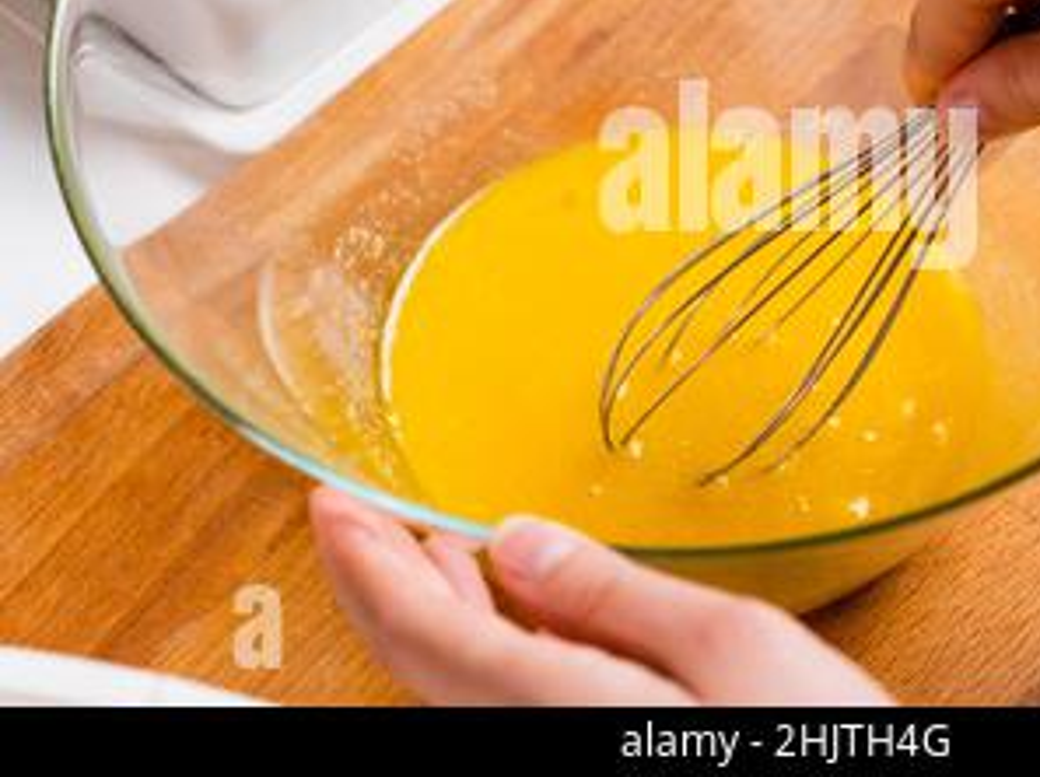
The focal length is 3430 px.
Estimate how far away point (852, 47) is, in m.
0.91
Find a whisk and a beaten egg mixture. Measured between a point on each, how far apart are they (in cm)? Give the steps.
Whisk: pixel (803, 278), depth: about 86.0 cm
Beaten egg mixture: pixel (558, 337), depth: about 85.7 cm
Offset in the image plane: about 6.3 cm
Depth offset = 86.0 - 85.7 = 0.3 cm
Straight-line distance = sqrt(offset in the image plane^2 + depth offset^2) = sqrt(6.3^2 + 0.3^2) = 6.3 cm
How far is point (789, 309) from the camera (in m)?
0.85
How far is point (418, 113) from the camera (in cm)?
89.0
